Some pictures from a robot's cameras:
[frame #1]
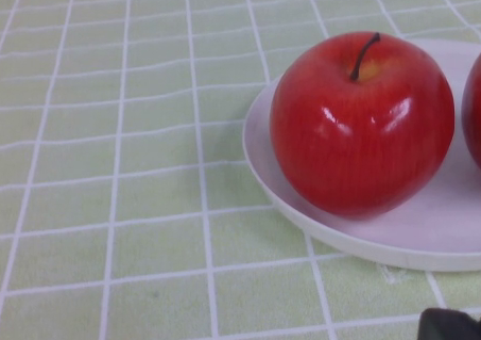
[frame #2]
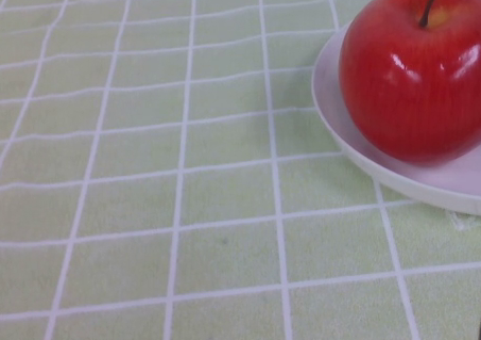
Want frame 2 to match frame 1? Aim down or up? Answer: up
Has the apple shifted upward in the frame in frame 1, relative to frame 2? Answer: no
